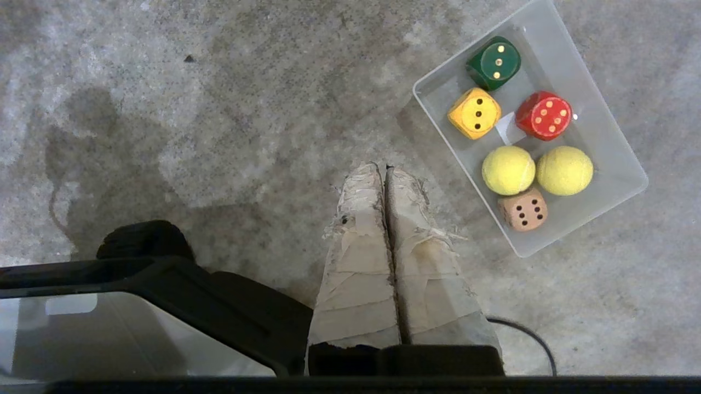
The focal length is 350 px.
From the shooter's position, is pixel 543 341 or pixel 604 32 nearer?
pixel 604 32

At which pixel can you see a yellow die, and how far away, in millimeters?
(475, 113), 430 millimeters

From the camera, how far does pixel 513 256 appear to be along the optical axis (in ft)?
1.72

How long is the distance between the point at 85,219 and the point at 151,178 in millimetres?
136

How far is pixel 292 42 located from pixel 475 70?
0.24 metres

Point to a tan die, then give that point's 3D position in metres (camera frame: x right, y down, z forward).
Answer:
(523, 209), at (0.225, 0.015, 0.460)

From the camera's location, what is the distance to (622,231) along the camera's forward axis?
507 mm

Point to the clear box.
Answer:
(597, 126)

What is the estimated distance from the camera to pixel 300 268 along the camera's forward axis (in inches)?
21.52

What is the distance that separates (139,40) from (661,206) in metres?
0.77

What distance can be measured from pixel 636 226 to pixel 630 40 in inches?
10.15

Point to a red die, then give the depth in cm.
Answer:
(544,116), 43.3 cm

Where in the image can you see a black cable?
[541,342]

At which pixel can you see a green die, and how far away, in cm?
(494, 63), 41.5 cm

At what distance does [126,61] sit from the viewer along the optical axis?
488mm

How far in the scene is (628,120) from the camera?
18.58 inches

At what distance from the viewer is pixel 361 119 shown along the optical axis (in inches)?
19.27

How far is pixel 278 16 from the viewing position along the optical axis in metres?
0.46

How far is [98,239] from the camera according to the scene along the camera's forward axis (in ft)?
1.82

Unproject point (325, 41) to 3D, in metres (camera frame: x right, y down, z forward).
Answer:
(-0.036, -0.211, 0.468)

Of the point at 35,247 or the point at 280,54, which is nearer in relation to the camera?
the point at 280,54

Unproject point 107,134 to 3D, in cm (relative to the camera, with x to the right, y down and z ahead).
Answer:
(-36.2, -9.4, 51.4)
